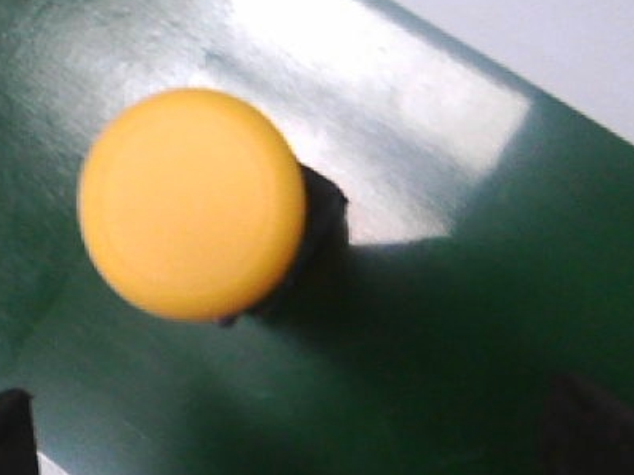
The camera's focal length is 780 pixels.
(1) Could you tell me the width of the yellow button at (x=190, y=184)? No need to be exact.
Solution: Approximately 3 cm.
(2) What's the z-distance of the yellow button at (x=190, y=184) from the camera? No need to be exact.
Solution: About 11 cm.
